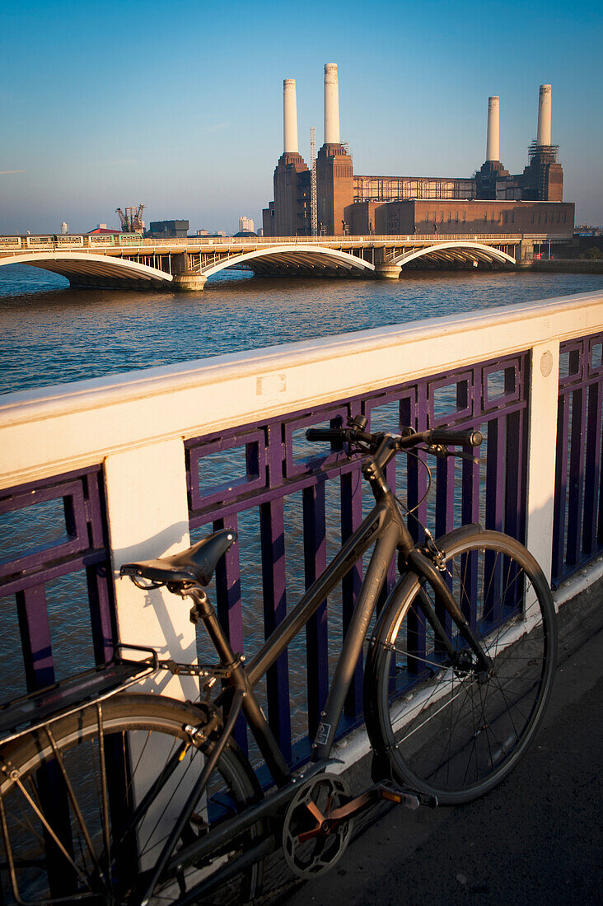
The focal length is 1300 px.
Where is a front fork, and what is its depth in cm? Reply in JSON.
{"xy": [450, 605], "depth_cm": 295.8}
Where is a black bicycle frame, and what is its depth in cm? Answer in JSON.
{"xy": [273, 649], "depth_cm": 260.8}
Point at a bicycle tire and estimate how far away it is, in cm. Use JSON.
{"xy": [450, 693], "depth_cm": 344.2}
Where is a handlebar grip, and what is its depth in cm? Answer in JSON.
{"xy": [457, 436], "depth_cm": 271.1}
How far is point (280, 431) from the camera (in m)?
2.84
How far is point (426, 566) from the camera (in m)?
2.87
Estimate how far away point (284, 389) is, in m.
2.80
